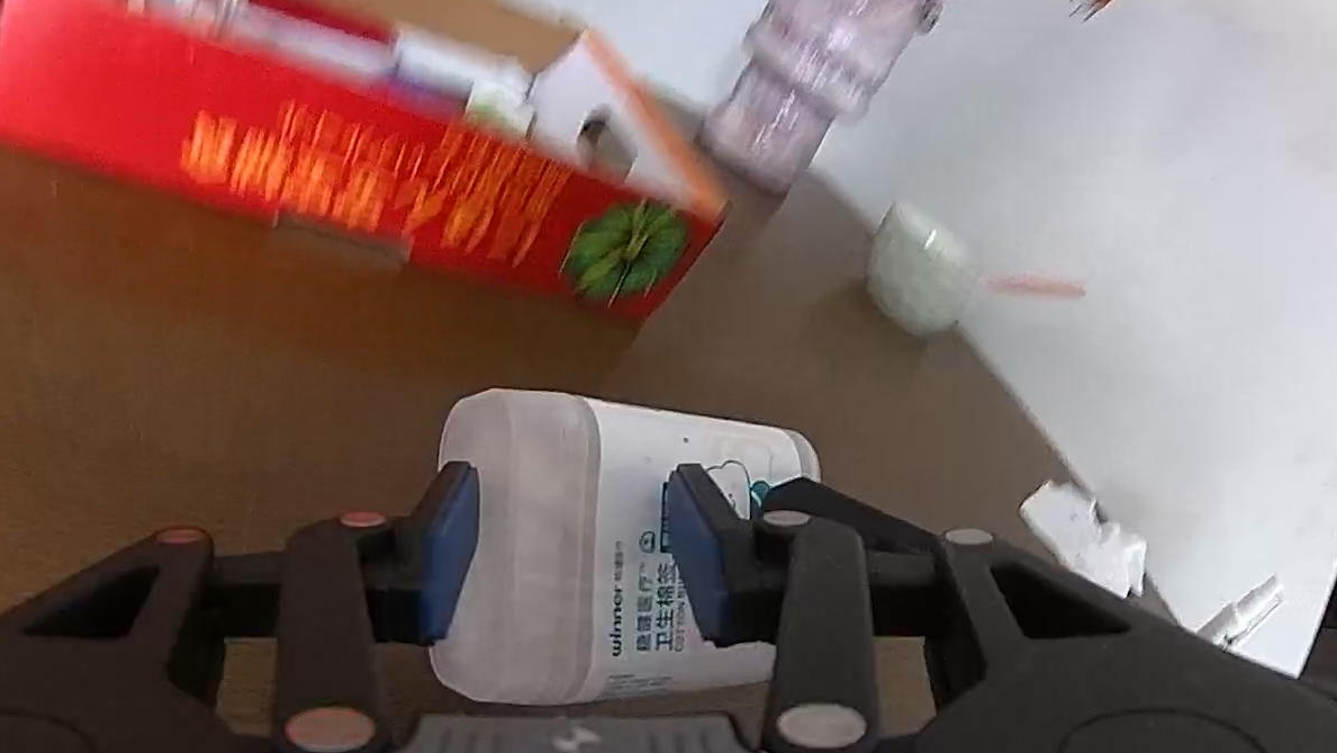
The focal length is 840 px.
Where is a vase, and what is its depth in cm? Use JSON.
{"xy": [849, 12], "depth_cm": 69.1}
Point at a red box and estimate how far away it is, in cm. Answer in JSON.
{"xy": [111, 88], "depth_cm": 26.1}
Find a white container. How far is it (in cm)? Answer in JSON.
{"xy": [574, 607], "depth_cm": 14.0}
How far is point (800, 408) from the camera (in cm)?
44.2
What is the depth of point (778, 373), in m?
0.461
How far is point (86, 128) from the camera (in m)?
0.268
